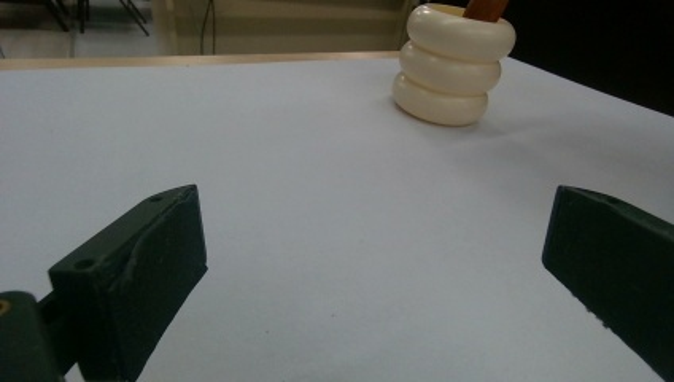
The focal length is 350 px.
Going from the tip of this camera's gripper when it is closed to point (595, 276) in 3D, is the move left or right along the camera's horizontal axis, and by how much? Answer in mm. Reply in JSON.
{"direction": "right", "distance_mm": 53}

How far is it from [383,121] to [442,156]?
0.073 m

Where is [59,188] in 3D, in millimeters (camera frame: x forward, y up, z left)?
(202, 2, 164)

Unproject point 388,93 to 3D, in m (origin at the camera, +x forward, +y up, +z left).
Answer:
(0.410, 0.117, -0.061)

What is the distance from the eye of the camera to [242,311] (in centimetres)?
15.7

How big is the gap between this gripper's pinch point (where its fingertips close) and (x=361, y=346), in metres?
0.072

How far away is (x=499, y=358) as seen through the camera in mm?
156

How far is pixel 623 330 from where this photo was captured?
77mm

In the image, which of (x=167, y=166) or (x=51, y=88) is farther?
(x=51, y=88)

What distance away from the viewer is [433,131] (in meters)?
0.342

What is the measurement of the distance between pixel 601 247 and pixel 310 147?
0.224 metres

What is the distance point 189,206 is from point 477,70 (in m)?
0.312

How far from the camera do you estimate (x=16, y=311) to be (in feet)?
0.167

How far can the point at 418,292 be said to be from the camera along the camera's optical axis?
18.0 cm

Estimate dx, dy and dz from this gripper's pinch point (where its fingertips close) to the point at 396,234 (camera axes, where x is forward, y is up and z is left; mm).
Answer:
(100, -19, -27)

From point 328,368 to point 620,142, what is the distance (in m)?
0.433

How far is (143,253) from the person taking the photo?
6.5cm

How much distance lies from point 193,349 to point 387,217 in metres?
0.134

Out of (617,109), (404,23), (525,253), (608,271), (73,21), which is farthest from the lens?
(73,21)

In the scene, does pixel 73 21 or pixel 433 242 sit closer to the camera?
pixel 433 242

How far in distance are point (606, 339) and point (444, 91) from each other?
23.6 cm

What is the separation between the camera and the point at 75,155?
0.754ft

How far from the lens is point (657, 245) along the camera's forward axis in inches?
2.68

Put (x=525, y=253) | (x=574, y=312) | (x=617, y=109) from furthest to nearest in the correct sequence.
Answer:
(x=617, y=109) > (x=525, y=253) > (x=574, y=312)

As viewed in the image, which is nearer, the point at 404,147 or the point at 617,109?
the point at 404,147

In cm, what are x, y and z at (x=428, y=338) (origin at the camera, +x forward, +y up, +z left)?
(15.9, -6.8, -4.2)

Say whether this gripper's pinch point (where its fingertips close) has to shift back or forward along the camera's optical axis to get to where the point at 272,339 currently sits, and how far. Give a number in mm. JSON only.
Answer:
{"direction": "forward", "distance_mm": 35}
